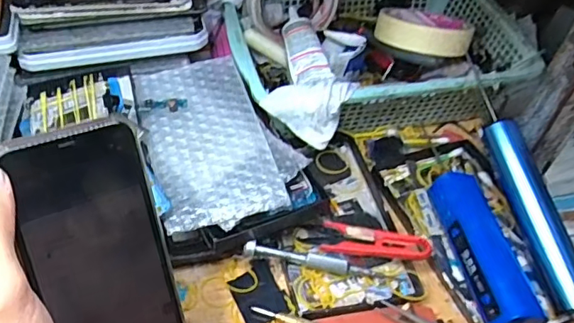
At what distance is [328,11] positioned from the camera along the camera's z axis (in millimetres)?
555

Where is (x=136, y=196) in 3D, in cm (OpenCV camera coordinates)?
(-8.0, 1.9, 27.5)

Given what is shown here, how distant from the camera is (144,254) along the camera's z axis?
0.280 meters

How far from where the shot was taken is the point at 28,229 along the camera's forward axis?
242 mm

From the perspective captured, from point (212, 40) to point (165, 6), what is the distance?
0.083 m

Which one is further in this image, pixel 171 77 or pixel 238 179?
pixel 171 77

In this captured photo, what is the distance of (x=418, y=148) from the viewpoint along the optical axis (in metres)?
0.512

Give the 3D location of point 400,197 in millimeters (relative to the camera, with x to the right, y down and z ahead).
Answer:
(97, 32, 476)

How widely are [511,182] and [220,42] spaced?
0.955 ft

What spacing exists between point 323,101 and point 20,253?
0.272m

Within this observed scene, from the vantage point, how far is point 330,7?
0.552 m

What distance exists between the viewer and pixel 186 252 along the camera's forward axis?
0.413 meters

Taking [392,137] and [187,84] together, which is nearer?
[187,84]

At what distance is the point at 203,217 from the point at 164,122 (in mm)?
99

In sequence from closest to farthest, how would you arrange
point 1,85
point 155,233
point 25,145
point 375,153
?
1. point 25,145
2. point 155,233
3. point 1,85
4. point 375,153

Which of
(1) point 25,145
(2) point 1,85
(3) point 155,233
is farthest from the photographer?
(2) point 1,85

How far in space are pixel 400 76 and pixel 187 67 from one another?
0.202 m

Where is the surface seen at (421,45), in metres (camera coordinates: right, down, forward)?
(0.121, -0.106, 0.509)

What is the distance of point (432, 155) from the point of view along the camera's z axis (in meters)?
0.505

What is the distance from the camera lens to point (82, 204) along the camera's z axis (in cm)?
25.7

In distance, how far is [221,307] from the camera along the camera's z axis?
0.397m

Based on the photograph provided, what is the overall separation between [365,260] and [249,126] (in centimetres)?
14.1
